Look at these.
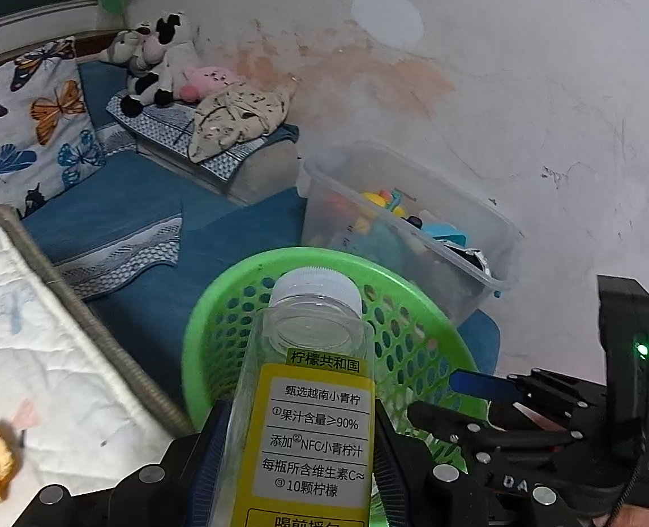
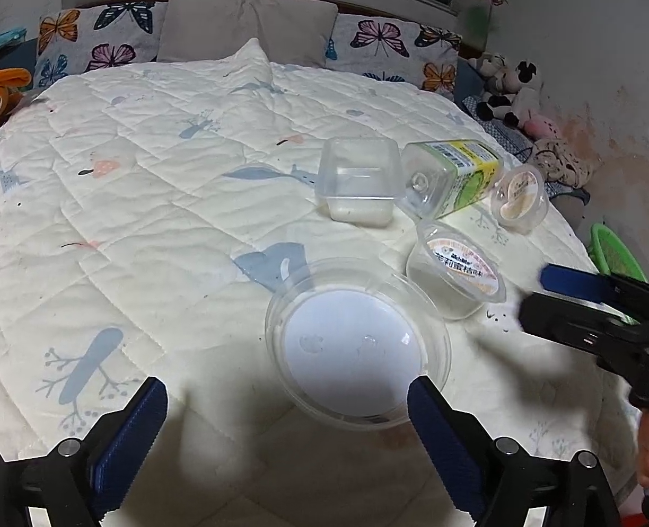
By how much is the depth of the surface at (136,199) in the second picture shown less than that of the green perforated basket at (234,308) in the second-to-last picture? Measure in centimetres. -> 10.4 cm
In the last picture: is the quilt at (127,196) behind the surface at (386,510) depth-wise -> yep
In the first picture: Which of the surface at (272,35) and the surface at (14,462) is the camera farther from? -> the surface at (272,35)
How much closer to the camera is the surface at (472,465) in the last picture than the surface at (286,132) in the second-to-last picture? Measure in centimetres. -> 88.8 cm
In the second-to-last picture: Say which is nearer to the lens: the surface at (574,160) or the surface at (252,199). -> the surface at (574,160)
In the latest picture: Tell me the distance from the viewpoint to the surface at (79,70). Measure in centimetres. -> approx. 73.4 cm
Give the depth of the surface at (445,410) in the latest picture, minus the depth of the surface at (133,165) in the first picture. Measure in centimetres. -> -91.7 cm
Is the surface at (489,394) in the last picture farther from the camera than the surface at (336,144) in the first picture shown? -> nope
